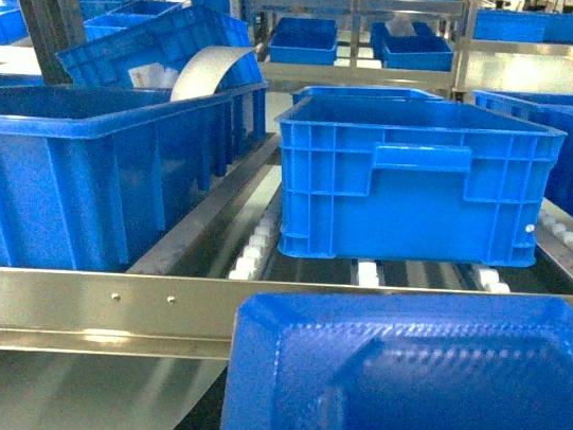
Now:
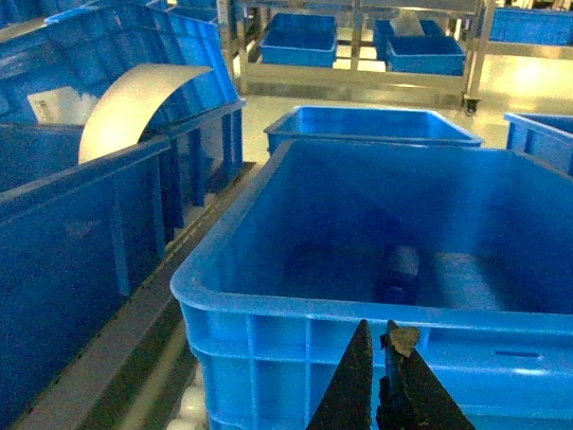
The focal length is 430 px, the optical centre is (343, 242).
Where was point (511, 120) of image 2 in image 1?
[476, 94]
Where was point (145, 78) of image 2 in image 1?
[213, 54]
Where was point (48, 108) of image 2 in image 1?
[141, 78]
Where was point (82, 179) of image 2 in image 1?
[194, 105]
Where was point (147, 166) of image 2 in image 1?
[219, 110]
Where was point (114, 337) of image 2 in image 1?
[210, 201]
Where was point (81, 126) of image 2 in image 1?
[167, 88]
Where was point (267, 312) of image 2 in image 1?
[317, 124]
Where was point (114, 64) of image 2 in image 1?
[190, 47]
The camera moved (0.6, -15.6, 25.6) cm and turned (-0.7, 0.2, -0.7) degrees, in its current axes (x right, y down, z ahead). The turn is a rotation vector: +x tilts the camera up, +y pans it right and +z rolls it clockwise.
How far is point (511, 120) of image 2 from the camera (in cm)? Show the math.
Same point in image 1: (476, 94)
Lens distortion: small
Without the rotation = (476, 94) rotated by (0.7, -0.2, 0.7) degrees = (477, 90)
Shift in x = 477 − 511 = -34 px
Pixels from centre = 477 − 343 = 134 px
Depth = (focal length × move right − pixels from centre × move ahead) / shift = (430 × 0.6 − 134 × 25.6) / (-34) = (258 − 3430.4) / (-34) = -3172.4 / (-34) = 93.3 cm
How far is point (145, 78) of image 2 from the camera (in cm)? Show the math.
Same point in image 1: (213, 54)
Lens distortion: small
Without the rotation = (213, 54) rotated by (0.7, -0.2, 0.7) degrees = (213, 46)
Shift in x = 213 − 145 = 68 px
Pixels from centre = 213 − 343 = -130 px
Depth = (focal length × move right − pixels from centre × move ahead) / shift = (430 × 0.6 − (-130) × 25.6) / 68 = (258 − (-3328)) / 68 = 3586 / 68 = 52.7 cm
